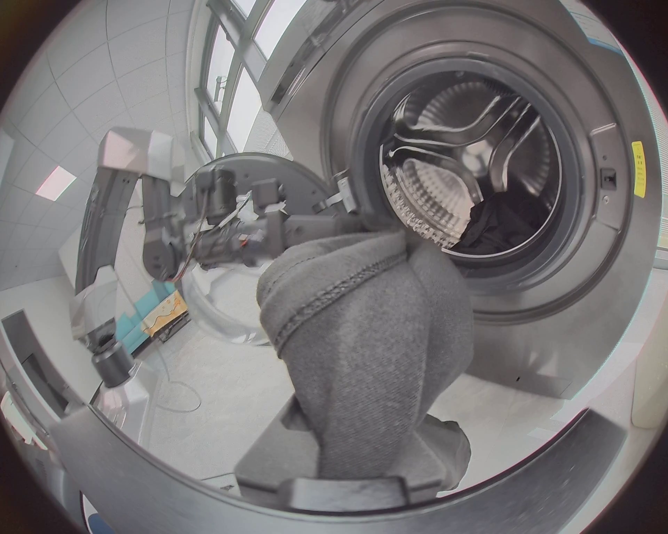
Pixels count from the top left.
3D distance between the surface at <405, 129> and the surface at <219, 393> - 1.298 m.
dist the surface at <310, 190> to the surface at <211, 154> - 3.398 m.
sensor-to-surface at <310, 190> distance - 0.300 m.
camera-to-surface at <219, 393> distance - 0.687 m.
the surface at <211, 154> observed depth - 2.375 m.
